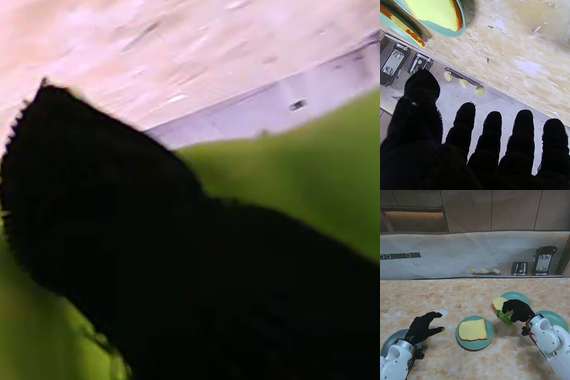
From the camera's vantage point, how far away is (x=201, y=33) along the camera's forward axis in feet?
1.47

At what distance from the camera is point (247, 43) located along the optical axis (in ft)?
1.86

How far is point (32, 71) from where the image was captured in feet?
1.03

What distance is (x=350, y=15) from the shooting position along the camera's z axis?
72.0cm

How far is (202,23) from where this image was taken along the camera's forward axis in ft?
1.40

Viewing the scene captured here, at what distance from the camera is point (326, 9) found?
62.3cm
